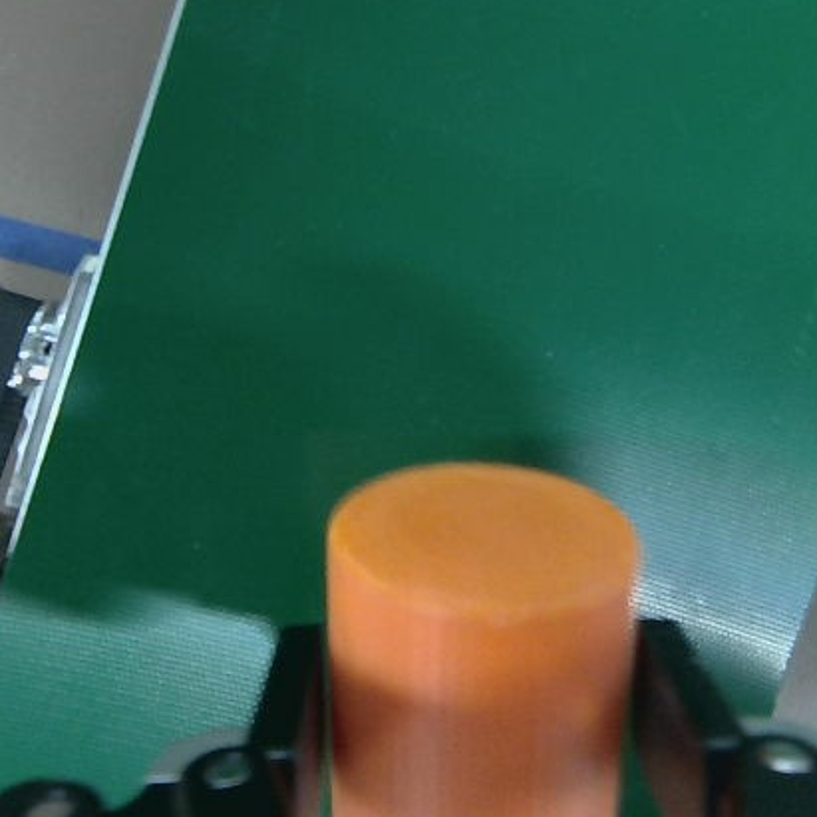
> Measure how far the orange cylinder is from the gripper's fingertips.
About 3.7 centimeters
